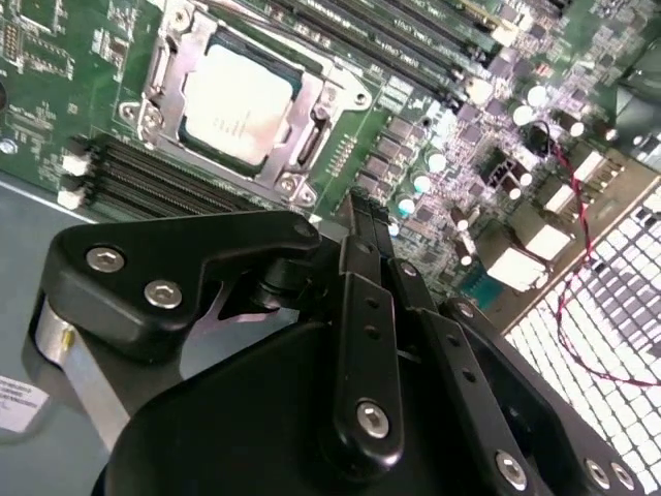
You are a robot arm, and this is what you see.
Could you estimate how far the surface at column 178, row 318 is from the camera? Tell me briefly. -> Approximately 6.8 centimeters.
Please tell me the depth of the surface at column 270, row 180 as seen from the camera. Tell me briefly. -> Depth: 20.1 centimeters.
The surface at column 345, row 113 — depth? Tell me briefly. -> Estimated at 18.8 centimeters.
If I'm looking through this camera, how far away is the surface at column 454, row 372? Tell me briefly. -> That's 8.1 centimeters.
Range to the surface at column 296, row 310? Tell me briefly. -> 11.4 centimeters from the camera.
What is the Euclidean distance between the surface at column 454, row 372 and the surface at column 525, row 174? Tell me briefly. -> Looks like 13.7 centimeters.
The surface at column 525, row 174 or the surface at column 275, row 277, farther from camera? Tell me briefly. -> the surface at column 525, row 174
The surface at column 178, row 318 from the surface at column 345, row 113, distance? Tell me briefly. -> Around 14.5 centimeters.
